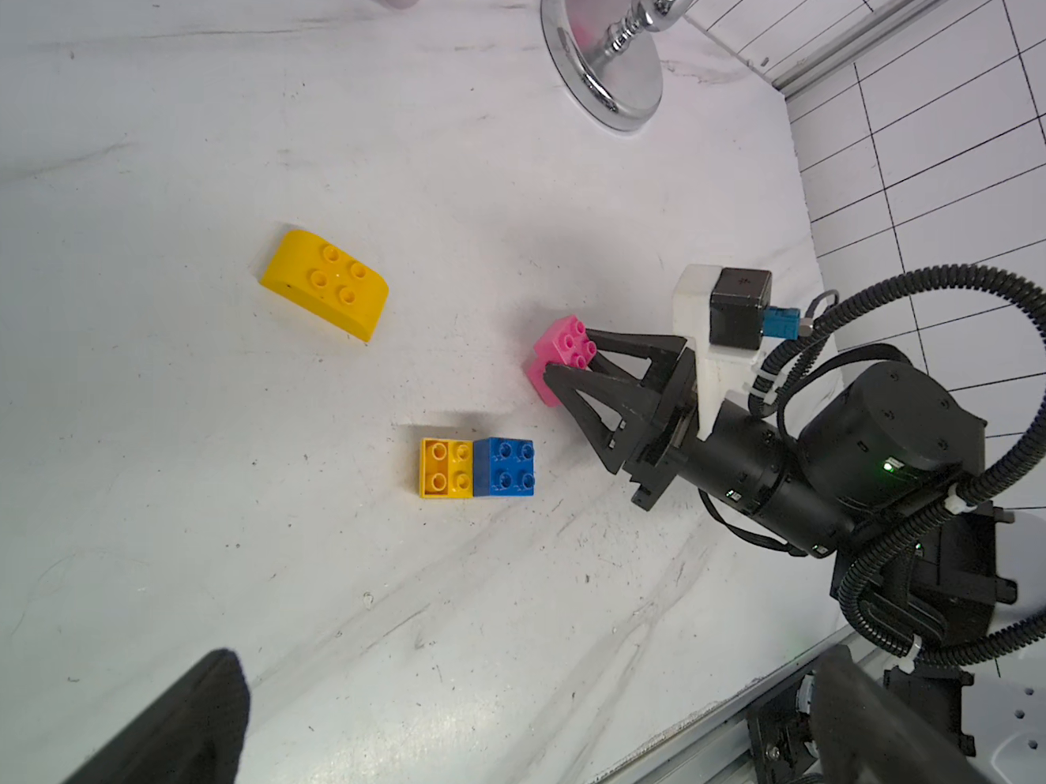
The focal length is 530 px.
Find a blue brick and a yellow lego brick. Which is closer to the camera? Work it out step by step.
Blue brick: pixel (504, 455), depth ≈ 31.1 cm
Yellow lego brick: pixel (314, 274), depth ≈ 28.1 cm
Comparison: 28.1 < 31.1
Closer: yellow lego brick
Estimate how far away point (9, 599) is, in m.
0.20
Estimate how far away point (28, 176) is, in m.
0.23
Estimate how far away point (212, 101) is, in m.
0.28
